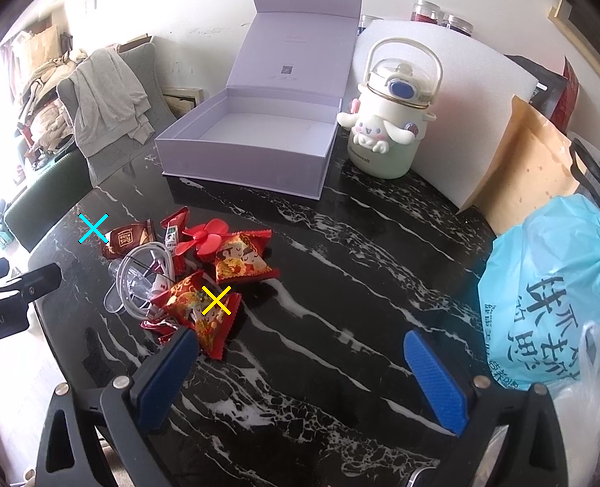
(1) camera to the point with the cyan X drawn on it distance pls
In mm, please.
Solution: 242
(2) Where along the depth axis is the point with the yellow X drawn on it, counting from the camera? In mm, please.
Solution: 204
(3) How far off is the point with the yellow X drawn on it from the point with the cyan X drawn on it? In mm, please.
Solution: 216
